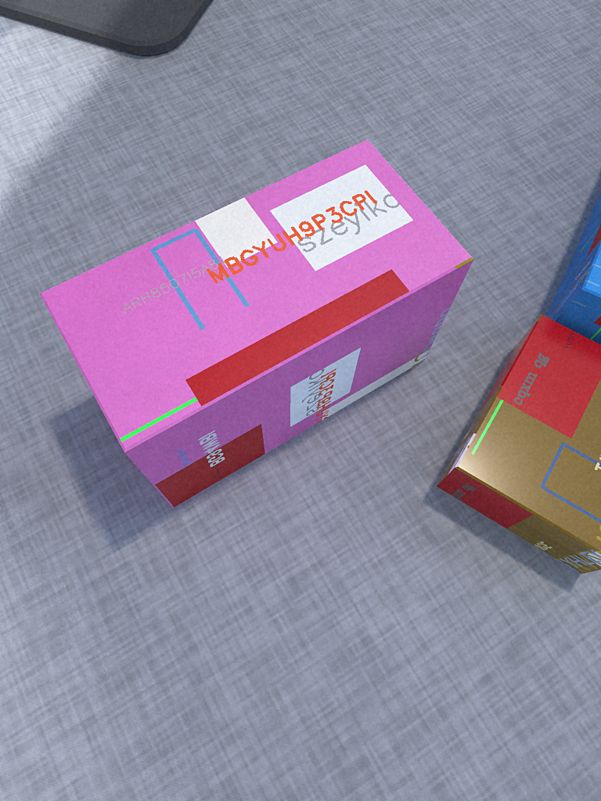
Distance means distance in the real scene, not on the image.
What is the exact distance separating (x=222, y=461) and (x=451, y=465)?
0.312 ft

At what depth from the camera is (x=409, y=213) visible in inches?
8.22

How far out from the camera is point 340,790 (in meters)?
0.21

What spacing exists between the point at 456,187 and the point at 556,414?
0.492 ft

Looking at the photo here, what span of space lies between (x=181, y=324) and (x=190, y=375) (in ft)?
0.06

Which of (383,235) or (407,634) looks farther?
(407,634)

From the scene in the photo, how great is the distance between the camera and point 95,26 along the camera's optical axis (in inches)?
13.64

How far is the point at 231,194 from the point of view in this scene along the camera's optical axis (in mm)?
312

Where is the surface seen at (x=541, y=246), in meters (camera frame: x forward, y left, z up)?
(0.303, -0.127, 0.081)

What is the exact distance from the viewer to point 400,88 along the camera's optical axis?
346 millimetres

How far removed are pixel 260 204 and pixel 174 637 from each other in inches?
6.66

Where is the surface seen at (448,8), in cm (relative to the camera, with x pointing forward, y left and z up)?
(37.4, -9.6, 25.4)

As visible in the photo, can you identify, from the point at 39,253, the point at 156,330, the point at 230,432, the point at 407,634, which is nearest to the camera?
the point at 156,330

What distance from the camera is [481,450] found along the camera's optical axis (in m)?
0.23

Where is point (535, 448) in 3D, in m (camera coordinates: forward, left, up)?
(0.227, -0.092, -0.019)

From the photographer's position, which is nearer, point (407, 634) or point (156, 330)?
point (156, 330)

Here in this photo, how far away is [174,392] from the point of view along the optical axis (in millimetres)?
180

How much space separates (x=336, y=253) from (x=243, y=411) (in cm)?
6.4

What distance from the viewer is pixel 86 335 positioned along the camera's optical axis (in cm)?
18.7

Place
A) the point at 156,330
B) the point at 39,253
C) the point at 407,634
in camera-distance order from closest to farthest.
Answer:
the point at 156,330 < the point at 407,634 < the point at 39,253

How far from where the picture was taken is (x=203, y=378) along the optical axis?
0.598 feet

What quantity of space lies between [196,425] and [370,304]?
0.231ft
